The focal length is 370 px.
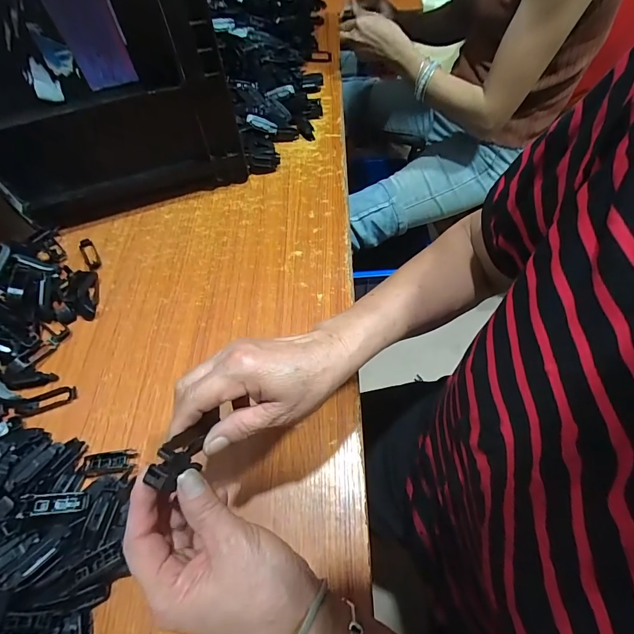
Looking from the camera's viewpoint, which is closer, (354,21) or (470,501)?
(470,501)

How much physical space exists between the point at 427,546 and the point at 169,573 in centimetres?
27.1

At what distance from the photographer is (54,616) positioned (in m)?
0.291

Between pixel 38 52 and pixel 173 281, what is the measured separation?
0.258 meters

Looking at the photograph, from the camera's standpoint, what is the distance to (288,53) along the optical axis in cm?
71.3

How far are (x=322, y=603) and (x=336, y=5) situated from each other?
1081 mm

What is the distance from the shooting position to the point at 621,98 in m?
0.197

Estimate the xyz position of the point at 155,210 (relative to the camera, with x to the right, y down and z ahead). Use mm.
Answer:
(-234, -155, 559)

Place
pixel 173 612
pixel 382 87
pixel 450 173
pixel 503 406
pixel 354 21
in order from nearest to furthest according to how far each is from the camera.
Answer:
pixel 173 612, pixel 503 406, pixel 354 21, pixel 450 173, pixel 382 87

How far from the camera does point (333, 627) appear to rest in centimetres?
21.7

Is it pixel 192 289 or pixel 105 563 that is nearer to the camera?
pixel 105 563

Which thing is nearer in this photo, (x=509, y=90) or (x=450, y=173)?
(x=509, y=90)

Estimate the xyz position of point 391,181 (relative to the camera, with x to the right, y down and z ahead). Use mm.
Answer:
(152, -275, 763)

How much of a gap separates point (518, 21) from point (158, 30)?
476 mm

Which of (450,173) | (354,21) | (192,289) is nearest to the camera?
(192,289)

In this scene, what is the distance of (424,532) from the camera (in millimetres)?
383

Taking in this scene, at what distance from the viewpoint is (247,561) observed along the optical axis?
8.78 inches

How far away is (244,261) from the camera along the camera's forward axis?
19.77 inches

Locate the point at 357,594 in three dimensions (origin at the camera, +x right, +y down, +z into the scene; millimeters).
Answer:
(34, 231, 303)

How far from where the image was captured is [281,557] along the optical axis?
231 mm

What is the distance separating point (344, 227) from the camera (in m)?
0.522

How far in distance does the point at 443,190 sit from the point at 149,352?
60.3cm

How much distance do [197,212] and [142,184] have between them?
83mm
